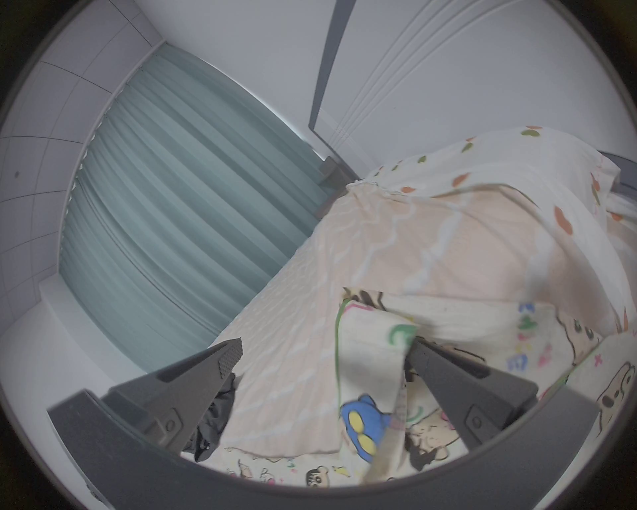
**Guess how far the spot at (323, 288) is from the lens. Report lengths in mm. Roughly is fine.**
The spot at (323, 288) lies at roughly 365 mm from the camera.

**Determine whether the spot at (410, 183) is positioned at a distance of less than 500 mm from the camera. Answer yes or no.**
yes

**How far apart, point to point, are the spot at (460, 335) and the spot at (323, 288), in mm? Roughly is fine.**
Measured in 3D, the distance from the spot at (460, 335) to the spot at (323, 288) is 296 mm.

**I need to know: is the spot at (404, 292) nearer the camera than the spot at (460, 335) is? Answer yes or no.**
no

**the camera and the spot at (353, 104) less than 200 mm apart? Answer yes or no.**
no

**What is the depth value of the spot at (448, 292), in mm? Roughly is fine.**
The spot at (448, 292) appears at a camera distance of 98 mm.

